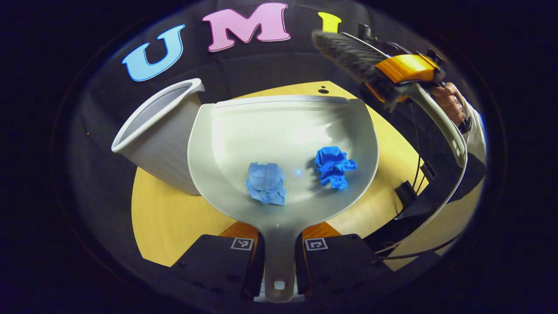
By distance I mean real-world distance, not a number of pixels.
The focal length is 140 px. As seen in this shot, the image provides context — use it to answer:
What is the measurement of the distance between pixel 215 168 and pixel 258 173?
48 millimetres

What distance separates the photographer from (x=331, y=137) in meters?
0.149

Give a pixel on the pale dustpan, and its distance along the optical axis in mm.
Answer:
(283, 144), 149 mm

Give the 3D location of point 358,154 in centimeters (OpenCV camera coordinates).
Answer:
(8.8, -0.5, 13.5)

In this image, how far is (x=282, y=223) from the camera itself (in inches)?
4.11

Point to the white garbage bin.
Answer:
[161, 131]

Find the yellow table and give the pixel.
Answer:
[174,222]

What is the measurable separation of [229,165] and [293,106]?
0.103 meters

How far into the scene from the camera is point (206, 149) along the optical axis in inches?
5.36

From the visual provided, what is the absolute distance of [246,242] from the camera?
72 mm

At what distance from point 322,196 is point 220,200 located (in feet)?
0.320

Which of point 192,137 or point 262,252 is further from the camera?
point 192,137

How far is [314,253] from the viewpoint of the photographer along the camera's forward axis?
61 mm

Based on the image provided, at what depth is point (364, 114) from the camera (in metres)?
0.129

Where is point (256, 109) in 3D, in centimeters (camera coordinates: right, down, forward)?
(-2.5, -6.3, 14.6)

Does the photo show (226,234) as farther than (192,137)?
No

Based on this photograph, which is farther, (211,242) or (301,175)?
(301,175)

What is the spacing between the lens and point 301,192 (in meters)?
0.138

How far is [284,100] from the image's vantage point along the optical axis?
5.65 inches

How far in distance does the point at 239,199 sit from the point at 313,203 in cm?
7.3
